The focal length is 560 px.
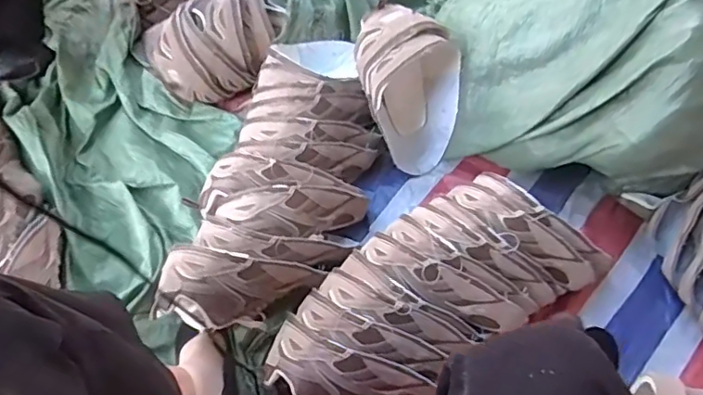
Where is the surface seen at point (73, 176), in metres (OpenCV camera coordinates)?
(-0.484, -0.036, 0.978)

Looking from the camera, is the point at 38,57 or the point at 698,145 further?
the point at 38,57

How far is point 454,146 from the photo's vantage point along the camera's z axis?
0.99 metres

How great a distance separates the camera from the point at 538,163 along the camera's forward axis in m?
0.90

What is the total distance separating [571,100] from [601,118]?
0.164 ft

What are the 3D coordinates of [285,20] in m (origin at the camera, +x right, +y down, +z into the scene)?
(-0.118, -0.313, 0.996)

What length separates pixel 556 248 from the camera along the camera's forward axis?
78.5cm

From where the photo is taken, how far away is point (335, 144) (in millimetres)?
891

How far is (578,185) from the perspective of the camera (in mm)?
985

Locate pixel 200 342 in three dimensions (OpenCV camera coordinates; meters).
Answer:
(-0.209, 0.201, 0.778)

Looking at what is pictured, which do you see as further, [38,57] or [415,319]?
[38,57]

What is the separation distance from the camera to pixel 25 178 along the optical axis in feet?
2.96

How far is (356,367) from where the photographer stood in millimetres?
703

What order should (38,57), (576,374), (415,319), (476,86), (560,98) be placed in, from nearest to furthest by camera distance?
(576,374)
(415,319)
(560,98)
(476,86)
(38,57)

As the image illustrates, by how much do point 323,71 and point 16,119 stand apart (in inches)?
21.25

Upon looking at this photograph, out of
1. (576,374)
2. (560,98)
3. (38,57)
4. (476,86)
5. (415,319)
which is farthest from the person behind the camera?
(38,57)

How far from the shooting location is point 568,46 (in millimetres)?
852

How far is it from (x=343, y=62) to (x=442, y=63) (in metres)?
0.21

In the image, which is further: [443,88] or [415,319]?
[443,88]

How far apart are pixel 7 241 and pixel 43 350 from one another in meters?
0.49

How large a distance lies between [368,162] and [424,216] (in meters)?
0.19

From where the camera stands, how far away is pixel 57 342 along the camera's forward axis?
430 mm

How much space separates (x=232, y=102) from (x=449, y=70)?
1.344 feet
